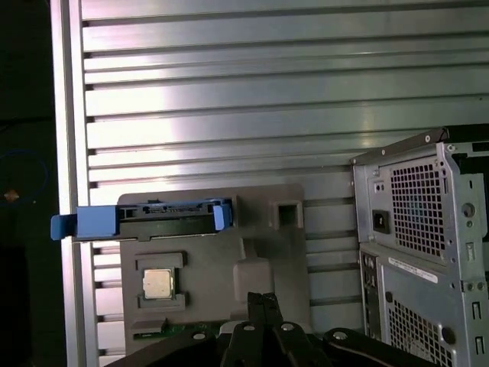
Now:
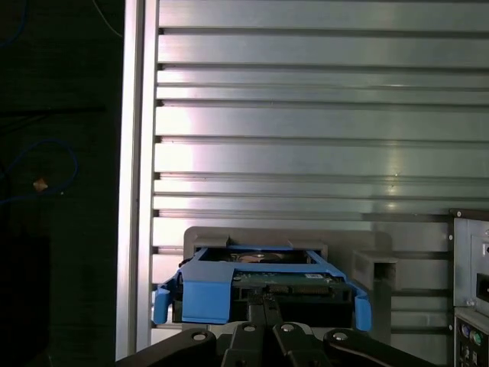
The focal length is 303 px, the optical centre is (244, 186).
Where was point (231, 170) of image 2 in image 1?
[157, 141]
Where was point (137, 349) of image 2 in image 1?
[84, 308]
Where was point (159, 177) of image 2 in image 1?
[93, 153]
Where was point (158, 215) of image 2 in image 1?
[95, 186]
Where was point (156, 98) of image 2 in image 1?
[85, 83]
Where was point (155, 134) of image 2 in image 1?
[86, 115]
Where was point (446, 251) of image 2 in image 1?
[350, 197]
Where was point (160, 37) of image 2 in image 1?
[84, 28]
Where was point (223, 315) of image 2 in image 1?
[111, 230]
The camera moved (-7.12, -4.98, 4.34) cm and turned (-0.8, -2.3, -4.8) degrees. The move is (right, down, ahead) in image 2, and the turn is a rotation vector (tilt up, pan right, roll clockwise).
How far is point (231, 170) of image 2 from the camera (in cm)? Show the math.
In image 1: (157, 141)
Lens distortion: small
With the camera's turn undone = (157, 141) rotated by (0.8, 2.3, 4.8) degrees = (174, 131)
Parallax in x = 174 - 231 = -57 px
Pixels from centre = 174 - 244 = -70 px
Depth = (focal length * move right - pixels from centre * move ahead) / parallax = (303 * (-7.12) - (-70) * 4.34) / (-57) = (-2157.36 - (-303.8)) / (-57) = -1853.56 / (-57) = 32.5 cm
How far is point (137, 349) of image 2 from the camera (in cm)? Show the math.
In image 1: (84, 308)
Lens distortion: small
With the camera's turn undone = (84, 308) rotated by (0.8, 2.3, 4.8) degrees = (91, 288)
Parallax in y = 288 - 349 = -61 px
Pixels from centre = 288 - 186 = 102 px
Depth = (focal length * move down - pixels from centre * move ahead) / parallax = (303 * (-4.98) - 102 * 4.34) / (-61) = (-1508.94 - 442.68) / (-61) = -1951.62 / (-61) = 32.0 cm
